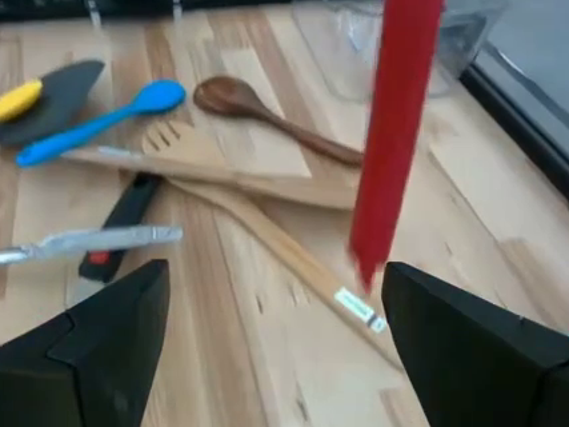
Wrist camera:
Relative to the cutlery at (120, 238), does the gripper go away from or toward it when sliding slightly right in the camera's view? -> away from
From the camera's view, which side of the gripper, right or left, is opposite the side the cutlery is on? -> right
